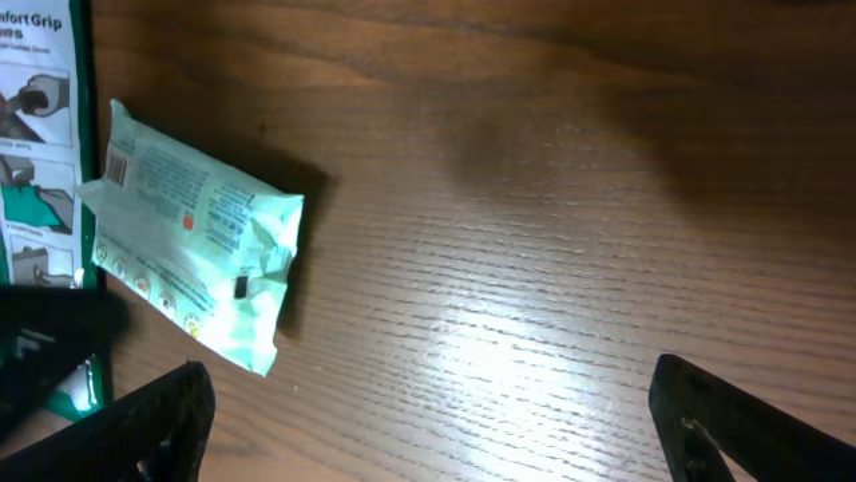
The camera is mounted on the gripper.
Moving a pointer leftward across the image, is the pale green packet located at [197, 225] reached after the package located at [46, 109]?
no
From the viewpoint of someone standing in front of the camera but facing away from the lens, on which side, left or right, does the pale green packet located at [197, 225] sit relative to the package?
right
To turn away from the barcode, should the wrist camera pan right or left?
right
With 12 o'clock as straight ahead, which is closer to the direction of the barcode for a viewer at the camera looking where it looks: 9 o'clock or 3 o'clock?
9 o'clock
